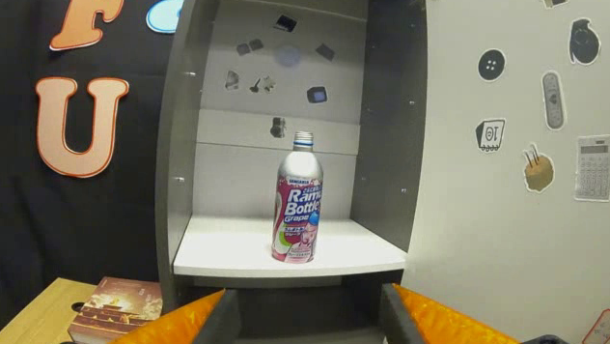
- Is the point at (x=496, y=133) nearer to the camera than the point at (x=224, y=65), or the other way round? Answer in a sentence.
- Weighing the point at (x=224, y=65) against the point at (x=496, y=133) for camera distance, the nearer is the point at (x=496, y=133).
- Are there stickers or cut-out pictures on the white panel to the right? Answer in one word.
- Yes
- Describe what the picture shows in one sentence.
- A grape drink bottle stands on a white shelf in a grey-sided cabinet, with orange-tipped gripper fingers below and letters and small pictures stuck on the surfaces around it.
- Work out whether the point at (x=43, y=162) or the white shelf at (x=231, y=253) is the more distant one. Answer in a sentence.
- Comparing the point at (x=43, y=162) with the white shelf at (x=231, y=253), the object at greater depth is the point at (x=43, y=162).
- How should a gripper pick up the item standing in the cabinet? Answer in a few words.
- Grip its sides gently, keeping it upright.
